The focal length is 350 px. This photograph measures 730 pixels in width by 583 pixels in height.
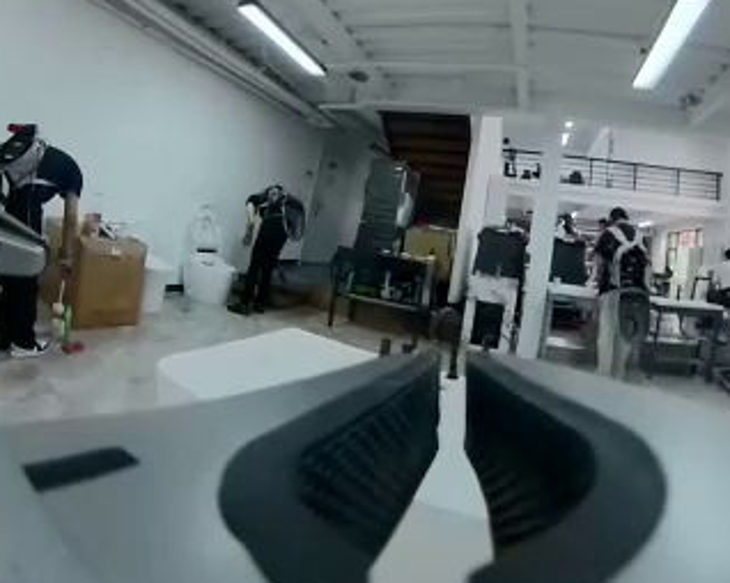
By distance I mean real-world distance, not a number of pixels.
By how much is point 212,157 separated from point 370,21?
2328 mm

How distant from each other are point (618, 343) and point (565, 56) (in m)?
2.47

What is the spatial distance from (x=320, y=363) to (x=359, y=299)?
239.0cm

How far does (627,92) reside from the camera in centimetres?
233.6

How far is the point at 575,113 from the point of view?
2.73 metres

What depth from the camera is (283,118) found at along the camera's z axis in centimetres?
432.0

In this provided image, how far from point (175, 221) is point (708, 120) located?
570.4cm

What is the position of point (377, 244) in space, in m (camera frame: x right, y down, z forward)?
(0.139, -0.541, 4.119)

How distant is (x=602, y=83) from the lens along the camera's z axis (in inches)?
91.52

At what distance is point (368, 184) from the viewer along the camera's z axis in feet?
13.45

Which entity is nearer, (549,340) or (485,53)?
(485,53)

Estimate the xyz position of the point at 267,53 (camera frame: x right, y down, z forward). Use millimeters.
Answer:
(-1206, -2472, 3244)

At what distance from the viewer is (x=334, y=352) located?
5.060 feet

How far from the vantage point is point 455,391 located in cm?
131.7

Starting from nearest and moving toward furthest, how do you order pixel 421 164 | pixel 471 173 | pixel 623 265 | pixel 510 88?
pixel 623 265, pixel 510 88, pixel 471 173, pixel 421 164

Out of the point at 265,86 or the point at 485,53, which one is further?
the point at 265,86

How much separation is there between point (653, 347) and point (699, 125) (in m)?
2.33

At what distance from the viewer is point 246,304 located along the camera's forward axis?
12.173 feet

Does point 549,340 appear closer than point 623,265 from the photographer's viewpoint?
No

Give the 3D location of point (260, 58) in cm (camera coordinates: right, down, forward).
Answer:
(-132.7, -251.1, 338.7)

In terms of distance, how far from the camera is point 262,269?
12.108 ft

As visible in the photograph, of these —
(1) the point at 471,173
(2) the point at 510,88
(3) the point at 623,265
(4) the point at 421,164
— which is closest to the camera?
(3) the point at 623,265

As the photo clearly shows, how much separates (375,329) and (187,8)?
3834mm
